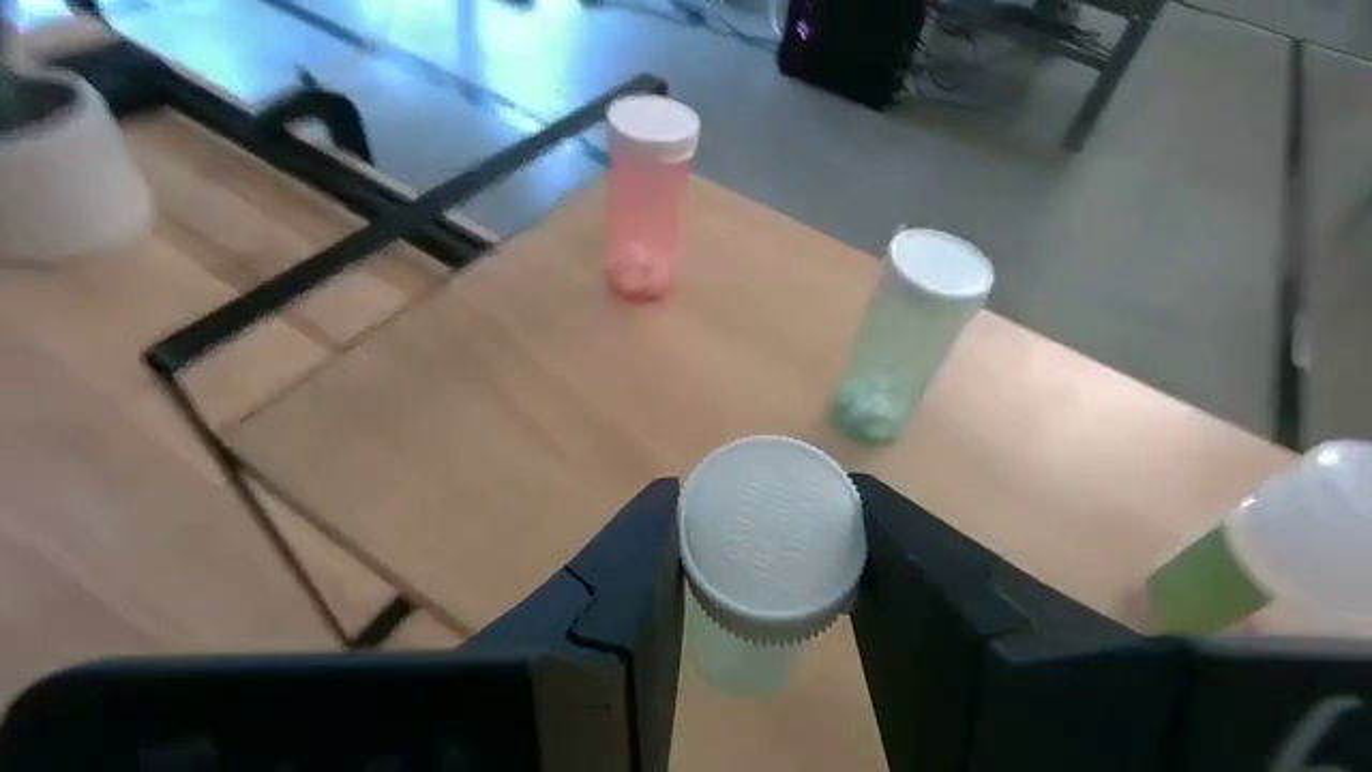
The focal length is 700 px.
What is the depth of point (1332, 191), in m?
2.631
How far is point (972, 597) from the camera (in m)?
0.067
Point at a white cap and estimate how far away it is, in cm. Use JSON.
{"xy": [768, 507], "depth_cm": 9.0}
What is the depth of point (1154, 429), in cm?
23.5
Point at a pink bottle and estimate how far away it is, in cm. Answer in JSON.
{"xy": [654, 125], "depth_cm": 19.4}
